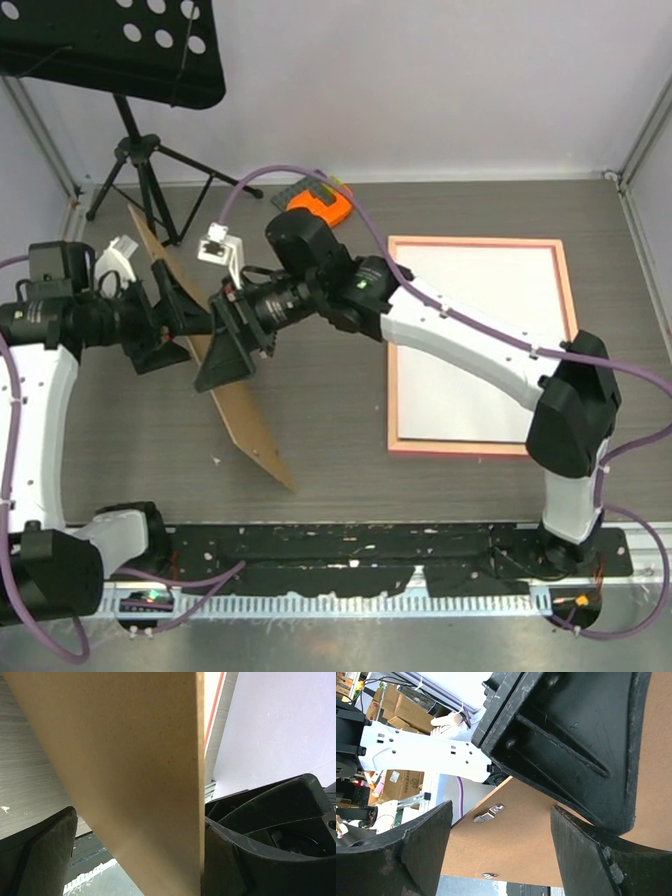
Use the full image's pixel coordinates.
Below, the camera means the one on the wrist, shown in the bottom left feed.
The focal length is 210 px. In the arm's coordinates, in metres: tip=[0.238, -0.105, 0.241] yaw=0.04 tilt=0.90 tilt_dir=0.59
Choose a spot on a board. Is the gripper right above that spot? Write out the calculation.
Board: at (136, 767)
Where the gripper would land: (127, 809)
Error right in the picture ≈ -0.021 m, ignoring height (the point only appears right of the landing spot because of the viewpoint)
Error up in the picture ≈ 0.046 m
Picture right, in the arm's axes = (cos(yaw), sin(yaw)) = (cos(0.04), sin(0.04)) = (0.999, 0.040)
Picture up, in the arm's axes = (-sin(yaw), cos(yaw)) = (-0.040, 0.999)
Move = error right · picture right + error up · picture up = -0.021 · (0.999, 0.040) + 0.046 · (-0.040, 0.999) = (-0.023, 0.045) m
New position = tip + move = (0.238, -0.105) + (-0.023, 0.045) = (0.215, -0.060) m
Length of the move = √((-0.023)² + 0.045²) = 0.051 m
Lined up (within 0.02 m)? 0.051 ≥ 0.02, so no
